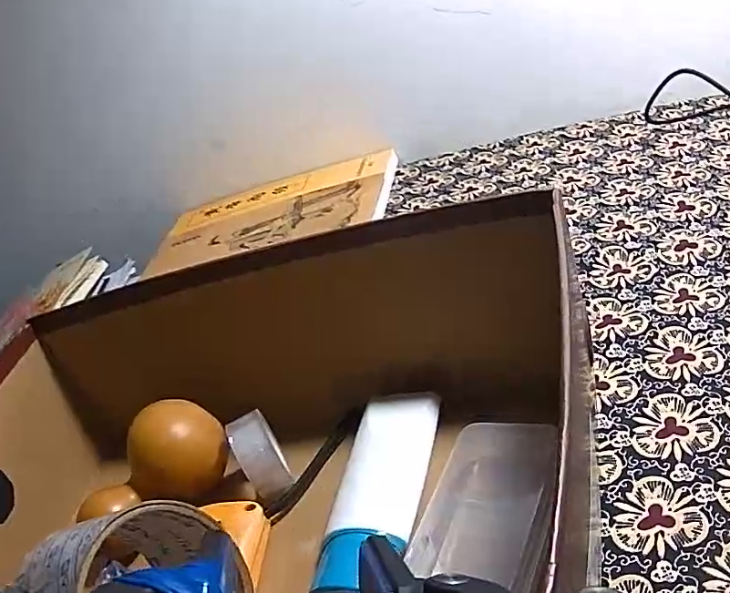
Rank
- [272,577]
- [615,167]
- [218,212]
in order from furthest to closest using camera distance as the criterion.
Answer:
[218,212], [615,167], [272,577]

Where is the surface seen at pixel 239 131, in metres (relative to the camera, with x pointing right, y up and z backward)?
(-0.128, 0.174, -0.689)

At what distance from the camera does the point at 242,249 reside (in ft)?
2.00

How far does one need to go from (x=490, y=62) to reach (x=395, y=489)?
17.32 inches

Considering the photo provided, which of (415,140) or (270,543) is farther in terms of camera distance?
(415,140)

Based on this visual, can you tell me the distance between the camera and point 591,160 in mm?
539

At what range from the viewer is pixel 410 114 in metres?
0.65

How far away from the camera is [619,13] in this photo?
1.800 feet

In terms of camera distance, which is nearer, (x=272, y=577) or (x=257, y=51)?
(x=272, y=577)

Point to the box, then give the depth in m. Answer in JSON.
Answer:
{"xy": [312, 282], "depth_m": 0.341}

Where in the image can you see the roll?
(138, 556)

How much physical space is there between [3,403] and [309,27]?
1.437 feet

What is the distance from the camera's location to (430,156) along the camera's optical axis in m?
0.66

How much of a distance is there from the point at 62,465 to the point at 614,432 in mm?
329

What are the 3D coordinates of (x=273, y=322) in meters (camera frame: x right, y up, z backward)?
(-0.048, -0.013, -0.359)

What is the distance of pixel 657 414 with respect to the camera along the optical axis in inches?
11.96

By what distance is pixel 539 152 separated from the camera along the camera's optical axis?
584 mm

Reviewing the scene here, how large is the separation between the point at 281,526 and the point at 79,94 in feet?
1.86

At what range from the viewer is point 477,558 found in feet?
0.85
